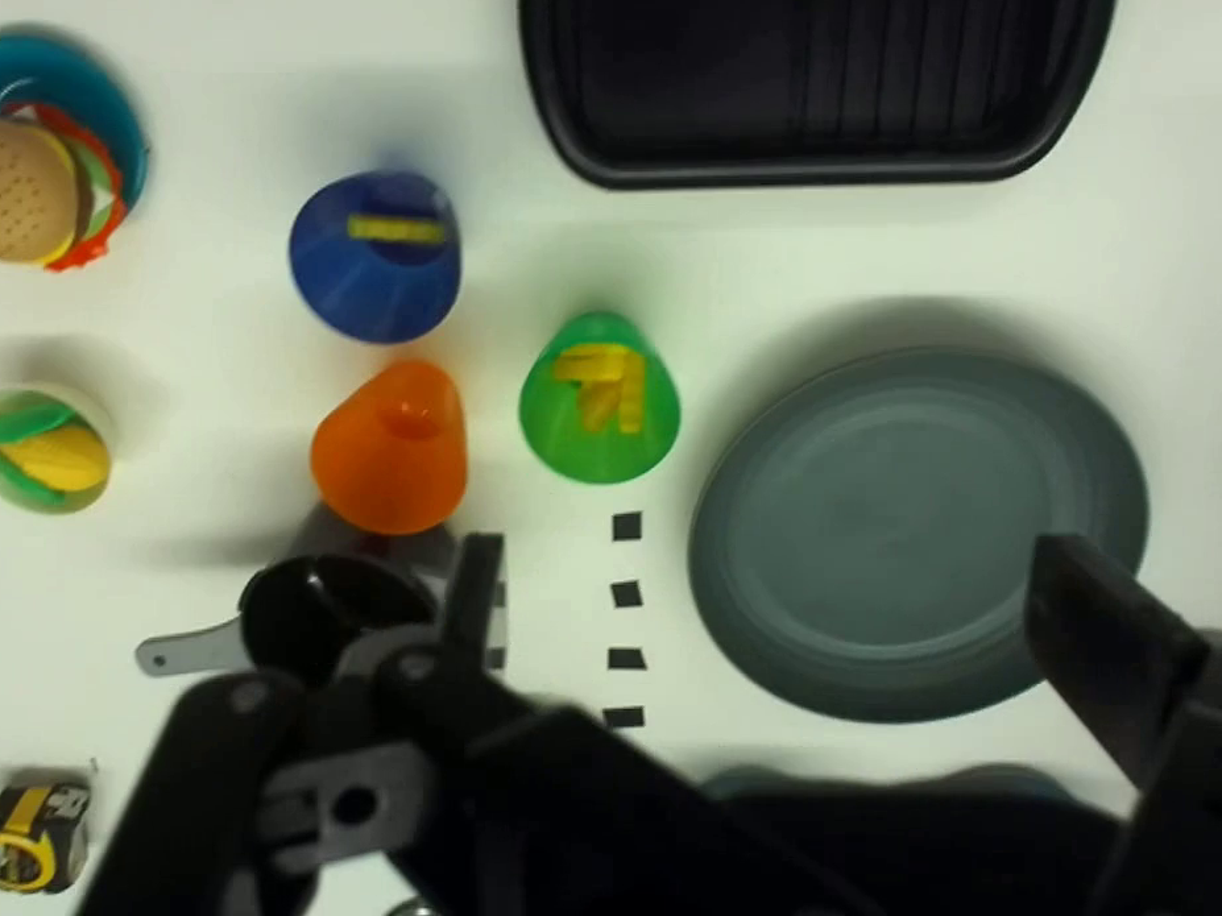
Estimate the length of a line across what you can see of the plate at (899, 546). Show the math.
True size: about 24.2 cm
Edges: (771, 692), (1048, 375)
Size in the image = sqrt((1048 - 771)^2 + (692 - 375)^2) = 421 px
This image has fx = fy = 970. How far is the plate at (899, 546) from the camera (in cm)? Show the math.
Depth = focal length * true size / size in the image = 970 * 24.2 / 421 = 55.8 cm
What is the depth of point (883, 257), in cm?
49.4
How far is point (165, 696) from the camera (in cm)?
66.2
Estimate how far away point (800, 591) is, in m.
0.59
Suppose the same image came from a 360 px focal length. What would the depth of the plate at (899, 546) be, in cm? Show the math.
Depth = focal length * true size / size in the image = 360 * 24.2 / 421 = 20.7 cm
